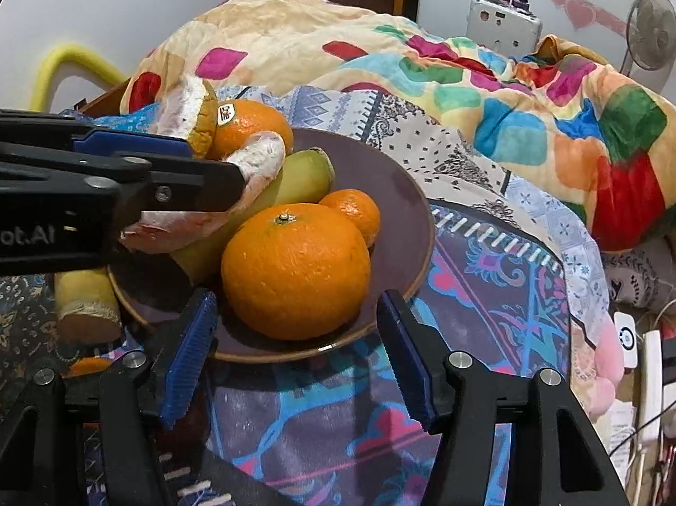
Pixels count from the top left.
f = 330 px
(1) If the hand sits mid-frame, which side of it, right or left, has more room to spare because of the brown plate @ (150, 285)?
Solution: right
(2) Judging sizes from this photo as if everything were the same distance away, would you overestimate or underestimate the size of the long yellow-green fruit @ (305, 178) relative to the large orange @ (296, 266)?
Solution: underestimate
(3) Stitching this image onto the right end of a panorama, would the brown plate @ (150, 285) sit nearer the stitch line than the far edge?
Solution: yes
